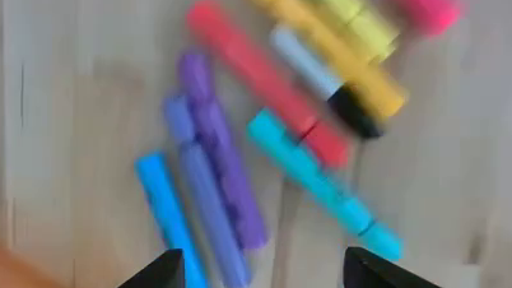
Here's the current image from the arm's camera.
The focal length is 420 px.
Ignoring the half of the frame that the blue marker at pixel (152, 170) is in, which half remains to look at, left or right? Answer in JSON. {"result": "right"}
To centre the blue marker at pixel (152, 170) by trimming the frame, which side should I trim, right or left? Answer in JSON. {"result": "right"}
